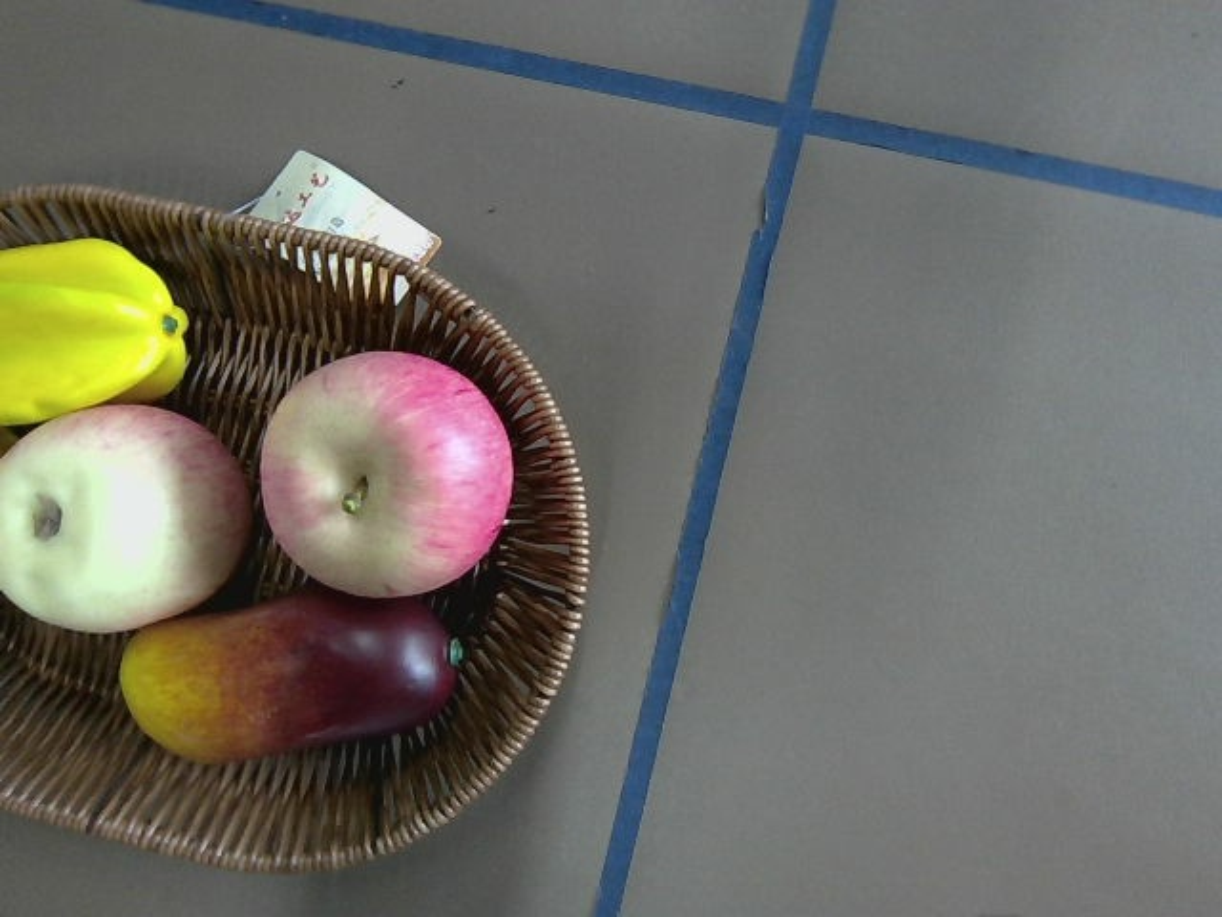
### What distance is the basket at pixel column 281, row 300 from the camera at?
Roughly 33.9 cm.

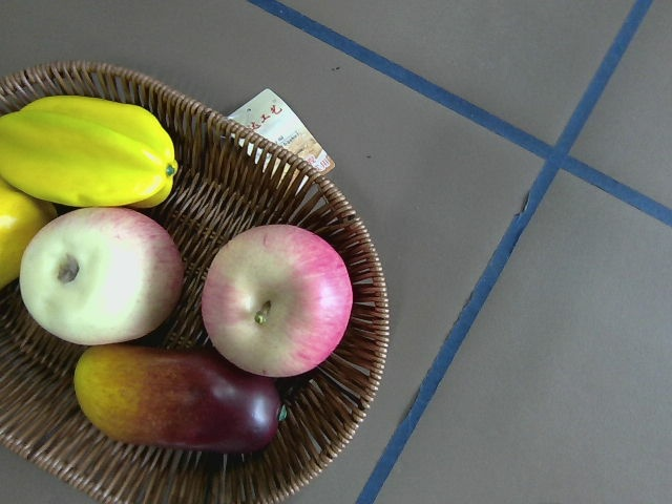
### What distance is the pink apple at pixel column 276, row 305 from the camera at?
Roughly 24.5 cm.

